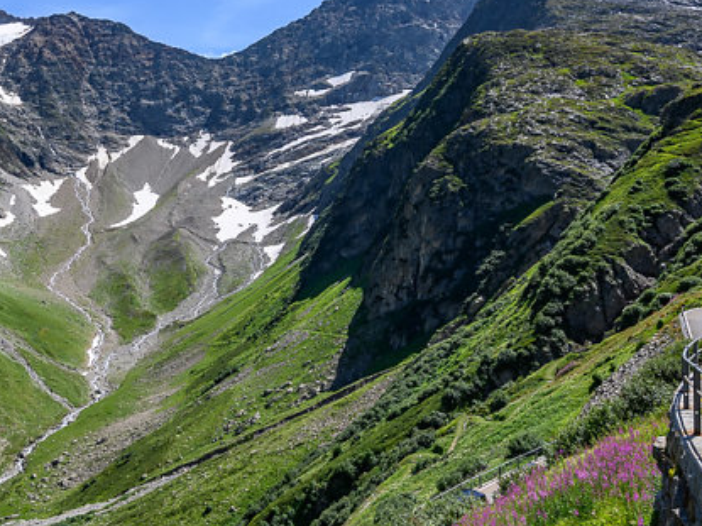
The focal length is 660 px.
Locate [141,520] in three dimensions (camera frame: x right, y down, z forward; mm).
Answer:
(-19700, 23065, 59902)

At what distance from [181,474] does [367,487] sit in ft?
139

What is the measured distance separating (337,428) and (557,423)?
124ft

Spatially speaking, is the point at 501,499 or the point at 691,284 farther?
the point at 691,284

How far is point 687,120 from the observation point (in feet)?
276

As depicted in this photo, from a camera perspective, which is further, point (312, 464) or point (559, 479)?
point (312, 464)

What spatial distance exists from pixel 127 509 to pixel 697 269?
5473cm

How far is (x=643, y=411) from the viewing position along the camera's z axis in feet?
68.6

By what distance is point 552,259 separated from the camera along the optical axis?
64113 mm

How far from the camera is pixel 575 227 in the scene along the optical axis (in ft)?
230

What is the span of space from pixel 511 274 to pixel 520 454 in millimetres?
54798

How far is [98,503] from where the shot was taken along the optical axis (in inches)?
3093

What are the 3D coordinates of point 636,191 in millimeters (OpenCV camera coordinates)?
(23880, -7026, 67139)

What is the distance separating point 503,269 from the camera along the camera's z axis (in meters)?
83.0

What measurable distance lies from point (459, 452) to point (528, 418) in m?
3.66

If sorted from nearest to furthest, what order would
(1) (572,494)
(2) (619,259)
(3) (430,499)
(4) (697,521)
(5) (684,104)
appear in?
(4) (697,521) → (1) (572,494) → (3) (430,499) → (2) (619,259) → (5) (684,104)

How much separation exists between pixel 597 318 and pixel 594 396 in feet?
84.9

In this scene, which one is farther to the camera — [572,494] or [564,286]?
[564,286]

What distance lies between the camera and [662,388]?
20.8m

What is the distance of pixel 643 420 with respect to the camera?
779 inches

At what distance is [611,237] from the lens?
197 feet

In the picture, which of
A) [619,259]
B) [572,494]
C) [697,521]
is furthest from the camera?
[619,259]

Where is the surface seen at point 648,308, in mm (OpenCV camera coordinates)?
(17500, 2361, 48636)
